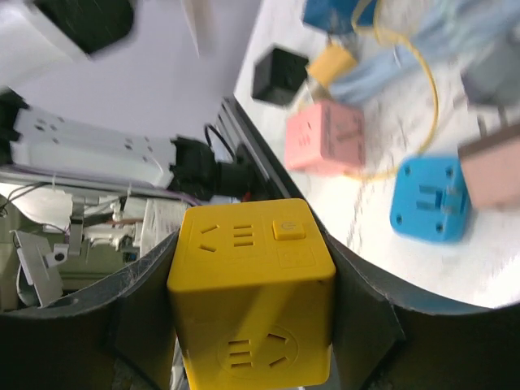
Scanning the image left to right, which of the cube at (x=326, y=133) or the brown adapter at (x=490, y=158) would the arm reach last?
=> the brown adapter
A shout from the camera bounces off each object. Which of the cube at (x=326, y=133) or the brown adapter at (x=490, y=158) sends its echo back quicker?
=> the brown adapter
